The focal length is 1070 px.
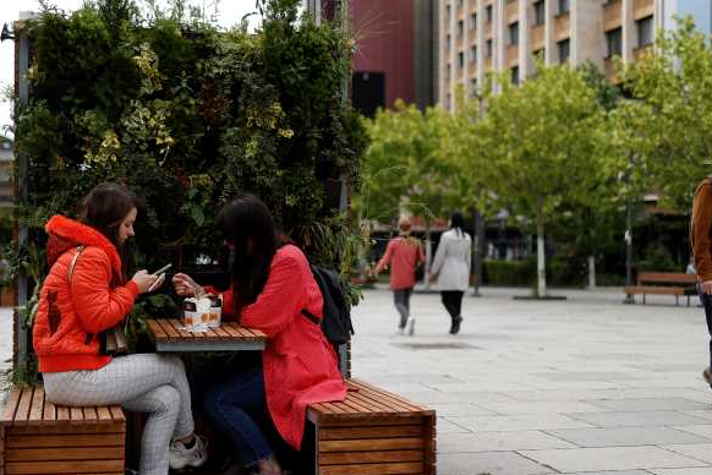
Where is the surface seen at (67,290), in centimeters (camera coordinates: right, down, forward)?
(-130, 24, 479)

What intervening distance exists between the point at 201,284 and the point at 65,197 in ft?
3.18

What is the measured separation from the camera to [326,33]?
616cm

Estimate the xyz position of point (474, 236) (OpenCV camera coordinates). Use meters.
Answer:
(5.24, -0.02, 47.42)

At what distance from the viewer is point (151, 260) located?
6.07 meters

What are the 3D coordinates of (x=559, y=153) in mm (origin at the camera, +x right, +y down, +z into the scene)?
(6244, -2566, 32802)

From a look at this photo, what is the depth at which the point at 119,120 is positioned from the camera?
5.87m

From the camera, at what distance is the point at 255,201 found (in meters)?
5.20

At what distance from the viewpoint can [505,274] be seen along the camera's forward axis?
47472 mm

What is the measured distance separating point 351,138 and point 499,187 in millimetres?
27937

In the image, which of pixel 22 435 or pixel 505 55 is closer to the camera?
pixel 22 435

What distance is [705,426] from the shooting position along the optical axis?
757 centimetres

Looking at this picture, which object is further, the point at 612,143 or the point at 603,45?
the point at 603,45

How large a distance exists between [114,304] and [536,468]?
266 cm

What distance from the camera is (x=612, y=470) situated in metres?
5.97

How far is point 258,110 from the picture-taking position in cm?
602

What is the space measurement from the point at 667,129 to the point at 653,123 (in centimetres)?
49

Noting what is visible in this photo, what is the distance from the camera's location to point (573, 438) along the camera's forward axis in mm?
7027

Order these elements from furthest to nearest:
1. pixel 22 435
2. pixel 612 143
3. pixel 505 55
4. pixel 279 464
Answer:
pixel 505 55 → pixel 612 143 → pixel 279 464 → pixel 22 435

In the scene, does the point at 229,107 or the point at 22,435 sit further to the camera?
the point at 229,107

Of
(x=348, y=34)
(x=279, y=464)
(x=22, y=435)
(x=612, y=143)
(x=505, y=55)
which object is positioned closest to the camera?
(x=22, y=435)

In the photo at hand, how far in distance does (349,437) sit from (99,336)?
1.26 meters

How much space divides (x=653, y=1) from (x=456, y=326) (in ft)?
109
